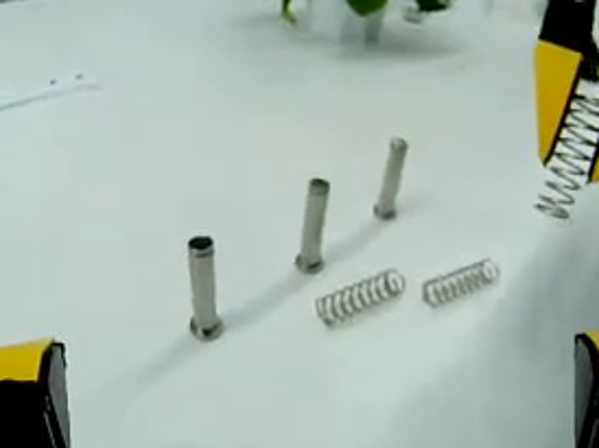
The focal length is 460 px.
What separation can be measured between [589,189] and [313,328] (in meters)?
0.322

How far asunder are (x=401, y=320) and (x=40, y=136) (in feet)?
1.105

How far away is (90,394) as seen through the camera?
0.629 ft

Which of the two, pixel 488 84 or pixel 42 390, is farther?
pixel 488 84

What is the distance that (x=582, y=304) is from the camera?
26.4 cm

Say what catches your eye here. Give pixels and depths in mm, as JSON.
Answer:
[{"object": "pins", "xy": [313, 228], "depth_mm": 261}]

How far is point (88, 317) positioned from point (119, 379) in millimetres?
43

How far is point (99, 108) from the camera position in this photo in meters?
0.427

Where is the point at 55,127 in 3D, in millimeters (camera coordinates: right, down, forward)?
(-229, -80, 384)

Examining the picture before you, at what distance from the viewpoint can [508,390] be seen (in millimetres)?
214

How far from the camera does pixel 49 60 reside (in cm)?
52.2

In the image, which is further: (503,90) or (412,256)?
(503,90)

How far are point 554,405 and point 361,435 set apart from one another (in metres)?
0.103

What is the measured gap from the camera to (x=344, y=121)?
45.9 centimetres

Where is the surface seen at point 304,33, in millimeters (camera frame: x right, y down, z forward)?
(8, -318, 733)

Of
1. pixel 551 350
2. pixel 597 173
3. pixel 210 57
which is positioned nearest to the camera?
pixel 597 173

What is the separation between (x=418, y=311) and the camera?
0.260 metres

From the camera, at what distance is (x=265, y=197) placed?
33.8 cm
